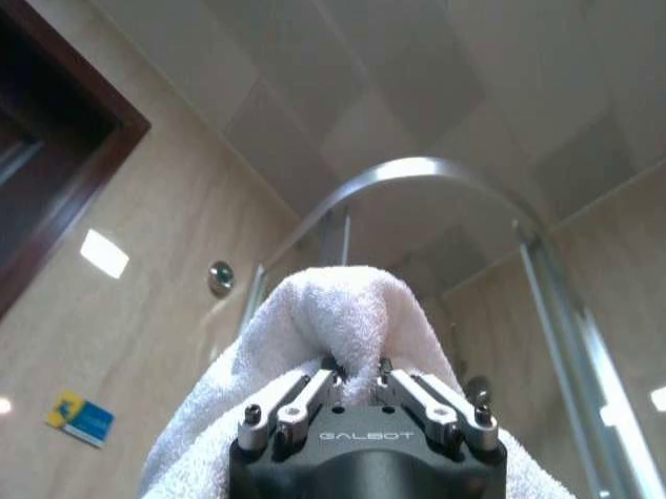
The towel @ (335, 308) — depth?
The camera is 0.209 m from the towel @ (335, 308).
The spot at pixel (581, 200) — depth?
The camera is 1.447 m from the spot at pixel (581, 200).
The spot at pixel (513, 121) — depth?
The camera is 1.302 m from the spot at pixel (513, 121).
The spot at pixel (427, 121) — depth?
The camera is 1.339 m from the spot at pixel (427, 121).
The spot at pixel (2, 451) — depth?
The camera is 0.702 m from the spot at pixel (2, 451).
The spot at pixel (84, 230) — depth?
The camera is 0.956 m from the spot at pixel (84, 230).
